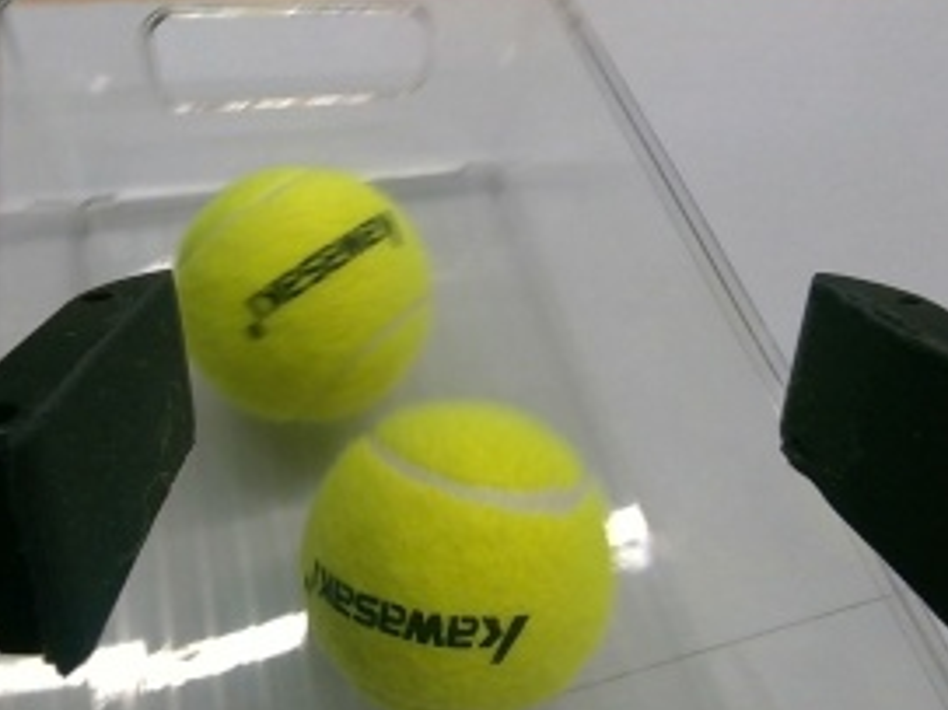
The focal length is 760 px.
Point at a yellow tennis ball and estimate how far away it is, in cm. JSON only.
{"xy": [302, 267], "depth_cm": 16.7}
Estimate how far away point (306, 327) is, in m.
0.169
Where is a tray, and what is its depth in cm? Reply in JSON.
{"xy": [767, 687], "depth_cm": 19.9}
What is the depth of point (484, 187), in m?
0.280
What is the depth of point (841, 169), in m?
0.319
